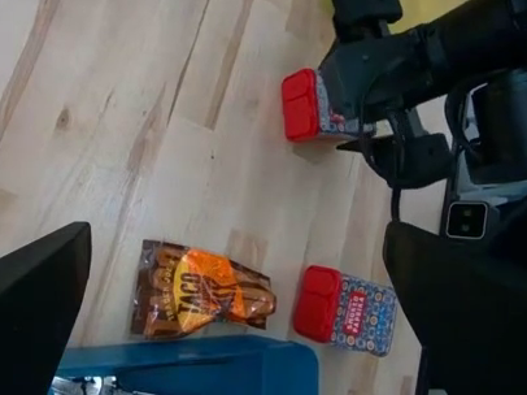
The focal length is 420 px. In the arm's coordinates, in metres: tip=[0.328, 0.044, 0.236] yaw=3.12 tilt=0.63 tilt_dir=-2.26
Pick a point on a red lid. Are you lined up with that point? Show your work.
Red lid: pixel (317, 308)
Where the gripper would land if it went straight down: (89, 227)
Gap right in the picture ≈ 0.203 m
Gap up in the picture ≈ -0.075 m
Picture right, in the arm's axes = (cos(yaw), sin(yaw)) = (cos(3.12), sin(3.12)) = (-1.000, 0.022)
Picture up, in the arm's axes = (-sin(yaw), cos(yaw)) = (-0.022, -1.000)
Move = gap right × picture right + gap up × picture up = 0.203 × (-1.000, 0.022) + (-0.075) × (-0.022, -1.000) = (-0.201, 0.079) m
New position = tip + move = (0.328, 0.044) + (-0.201, 0.079) = (0.127, 0.123) m
Length of the move = √((-0.201)² + 0.079²) = 0.216 m
Lined up (within 0.02 m)? 0.216 ≥ 0.02, so no
